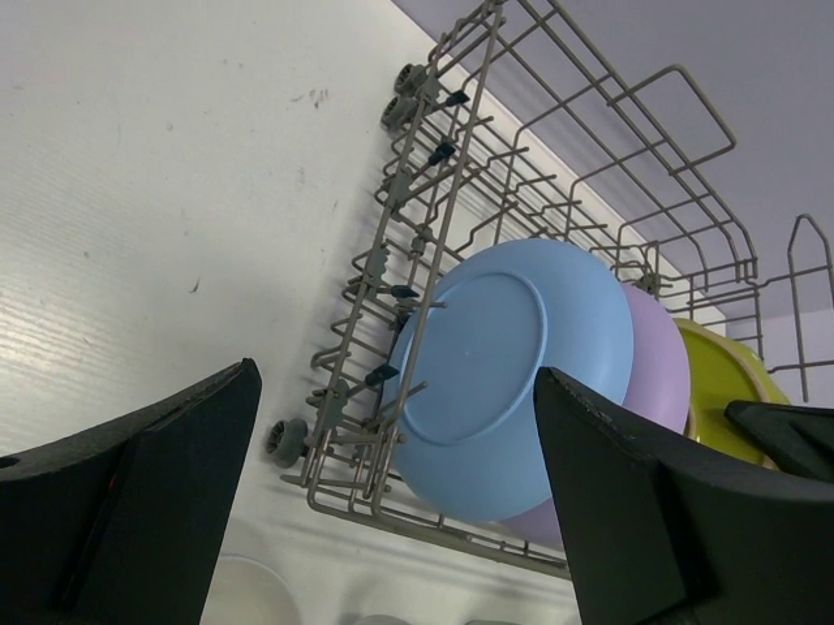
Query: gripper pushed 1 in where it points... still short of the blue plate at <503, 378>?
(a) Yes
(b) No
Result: a
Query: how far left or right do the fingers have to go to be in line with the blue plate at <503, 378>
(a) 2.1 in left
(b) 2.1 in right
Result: b
